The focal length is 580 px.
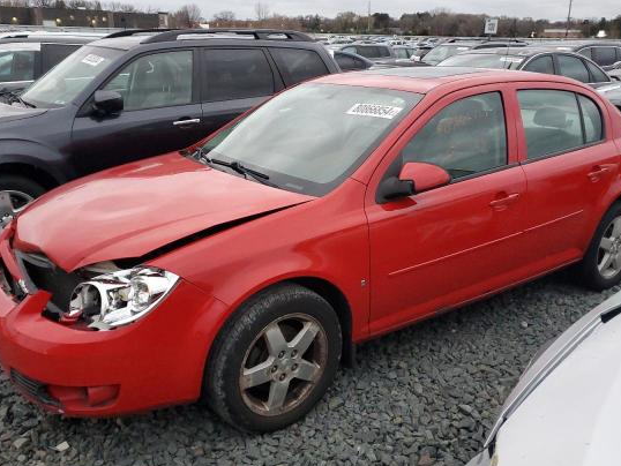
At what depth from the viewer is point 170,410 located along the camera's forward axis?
2823mm

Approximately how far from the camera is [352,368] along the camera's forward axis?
3152 mm

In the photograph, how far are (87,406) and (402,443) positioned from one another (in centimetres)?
137

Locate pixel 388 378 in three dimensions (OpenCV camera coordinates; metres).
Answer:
(0.42, 0.79, 3.10)

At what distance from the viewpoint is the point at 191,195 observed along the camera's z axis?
9.14 ft

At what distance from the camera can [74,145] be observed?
469cm

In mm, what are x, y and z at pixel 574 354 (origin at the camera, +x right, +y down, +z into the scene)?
(830, 383, 1793)

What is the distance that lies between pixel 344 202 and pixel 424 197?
18.7 inches

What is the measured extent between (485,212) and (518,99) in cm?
82

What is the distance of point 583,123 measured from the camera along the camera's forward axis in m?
3.89

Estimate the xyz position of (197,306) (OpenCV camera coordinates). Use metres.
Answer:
(-0.45, 0.29, 2.31)

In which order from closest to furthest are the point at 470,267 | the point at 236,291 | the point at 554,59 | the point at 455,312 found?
the point at 236,291 → the point at 470,267 → the point at 455,312 → the point at 554,59

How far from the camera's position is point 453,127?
3.17 metres

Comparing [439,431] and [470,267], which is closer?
[439,431]

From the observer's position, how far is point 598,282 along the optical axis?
4.11m

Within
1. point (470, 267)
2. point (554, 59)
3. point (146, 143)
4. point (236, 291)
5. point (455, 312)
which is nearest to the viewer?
point (236, 291)

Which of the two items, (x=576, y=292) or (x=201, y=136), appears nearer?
(x=576, y=292)

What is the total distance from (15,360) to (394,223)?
1.76 m

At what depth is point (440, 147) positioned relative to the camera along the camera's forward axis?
3110 millimetres

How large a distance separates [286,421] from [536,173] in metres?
2.05

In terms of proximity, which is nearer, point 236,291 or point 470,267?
point 236,291

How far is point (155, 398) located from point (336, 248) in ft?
3.31

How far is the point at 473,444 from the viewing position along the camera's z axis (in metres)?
2.63
